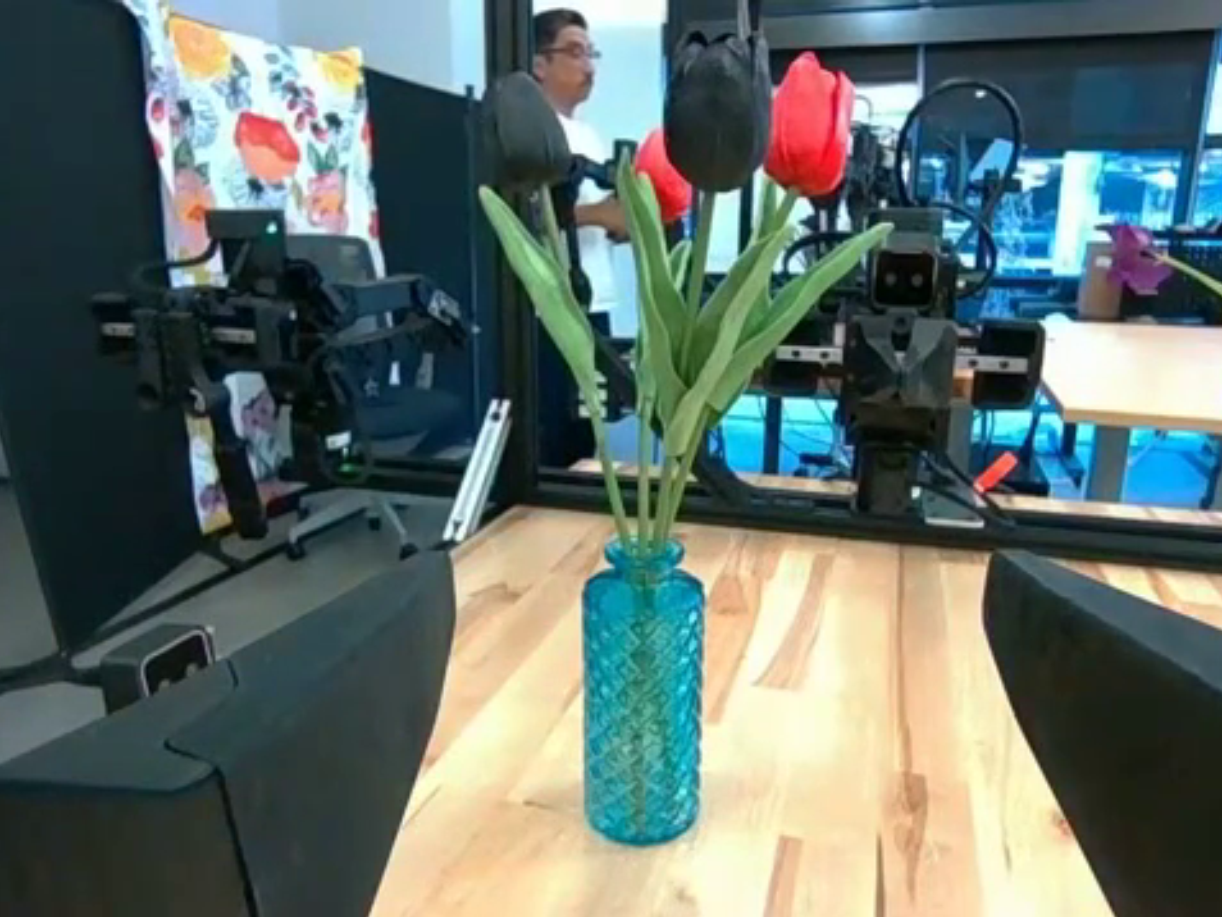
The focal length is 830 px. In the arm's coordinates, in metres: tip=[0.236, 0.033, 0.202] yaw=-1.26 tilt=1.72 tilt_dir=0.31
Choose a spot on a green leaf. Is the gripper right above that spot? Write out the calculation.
Green leaf: at (800, 295)
Spot straight below the gripper: below the image
Error right in the image ≈ 0.043 m
Error up in the image ≈ 0.228 m
Image right, in the arm's axes = (cos(yaw), sin(yaw)) = (cos(-1.26), sin(-1.26)) = (0.306, -0.952)
Image up, in the arm's axes = (-sin(yaw), cos(yaw)) = (0.952, 0.306)
Move = error right × image right + error up × image up = 0.043 × (0.306, -0.952) + 0.228 × (0.952, 0.306) = (0.230, 0.029) m
Goal = tip + move = (0.236, 0.033) + (0.230, 0.029) = (0.466, 0.062) m
Distance to move = √(0.230² + 0.029²) = 0.232 m
Lined up (within 0.02 m)? 0.232 ≥ 0.02, so no
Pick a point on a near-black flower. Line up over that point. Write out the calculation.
Near-black flower: at (526, 144)
Spot straight below the gripper: below the image
Error right in the image ≈ -0.067 m
Error up in the image ≈ 0.248 m
Image right, in the arm's axes = (cos(yaw), sin(yaw)) = (cos(-1.26), sin(-1.26)) = (0.306, -0.952)
Image up, in the arm's axes = (-sin(yaw), cos(yaw)) = (0.952, 0.306)
Move = error right × image right + error up × image up = -0.067 × (0.306, -0.952) + 0.248 × (0.952, 0.306) = (0.216, 0.140) m
Goal = tip + move = (0.236, 0.033) + (0.216, 0.140) = (0.452, 0.173) m
Distance to move = √(0.216² + 0.140²) = 0.257 m
Lined up to begin with (within 0.02 m)? 0.257 ≥ 0.02, so no
